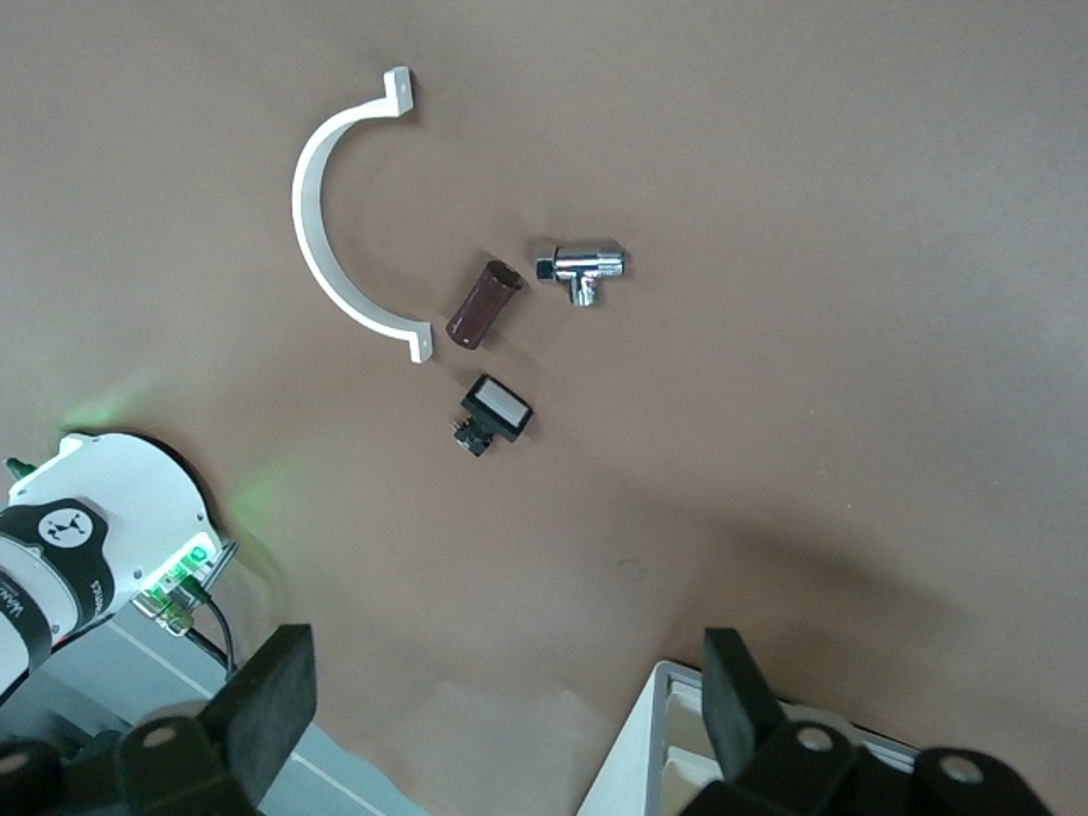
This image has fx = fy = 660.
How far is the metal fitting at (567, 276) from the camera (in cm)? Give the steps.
Physical size ~ 5.3 cm
Edge pixels: (538, 277), (618, 275)
Apparent size = sqrt((618 - 538)**2 + (277 - 275)**2) = 80 px
Distance from the camera = focal length * physical size / apparent size = 660 * 5.3 / 80 = 43.7 cm
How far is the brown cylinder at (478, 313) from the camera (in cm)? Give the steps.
Physical size ~ 6.6 cm
Edge pixels: (458, 343), (509, 267)
Apparent size = sqrt((509 - 458)**2 + (343 - 267)**2) = 92 px
Distance from the camera = focal length * physical size / apparent size = 660 * 6.6 / 92 = 47.3 cm
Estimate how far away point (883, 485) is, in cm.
47.5
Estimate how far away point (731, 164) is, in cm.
40.1
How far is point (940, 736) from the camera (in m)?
0.574
